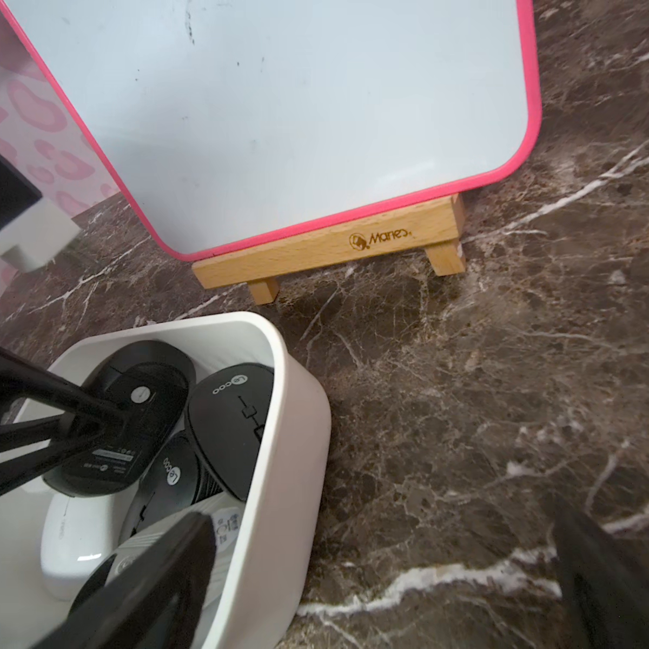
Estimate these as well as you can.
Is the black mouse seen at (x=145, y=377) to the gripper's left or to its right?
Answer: Left.
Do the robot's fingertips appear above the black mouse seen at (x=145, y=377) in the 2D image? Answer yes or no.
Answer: No.
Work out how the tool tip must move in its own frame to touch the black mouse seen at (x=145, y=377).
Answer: Move 14 cm left, 4 cm down and 12 cm forward.
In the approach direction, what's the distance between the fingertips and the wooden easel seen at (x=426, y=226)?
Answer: Roughly 13 cm ahead of the tips.
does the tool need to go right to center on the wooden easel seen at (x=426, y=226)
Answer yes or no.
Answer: Yes
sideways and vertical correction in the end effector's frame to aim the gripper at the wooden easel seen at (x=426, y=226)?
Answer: It's 2 cm right and 5 cm up.
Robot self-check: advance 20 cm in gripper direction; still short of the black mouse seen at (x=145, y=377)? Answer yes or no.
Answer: No
